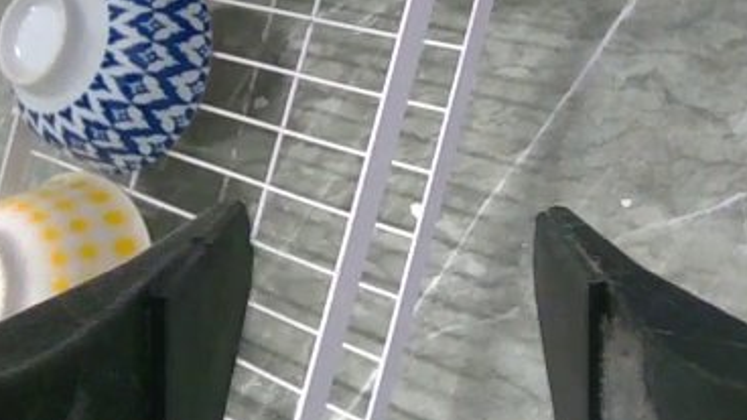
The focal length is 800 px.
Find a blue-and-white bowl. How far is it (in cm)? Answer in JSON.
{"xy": [108, 43], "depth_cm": 35.8}
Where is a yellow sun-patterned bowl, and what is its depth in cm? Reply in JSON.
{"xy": [63, 232], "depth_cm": 36.5}
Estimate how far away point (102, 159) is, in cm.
38.4
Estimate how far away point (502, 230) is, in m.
0.355
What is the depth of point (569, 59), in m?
0.353
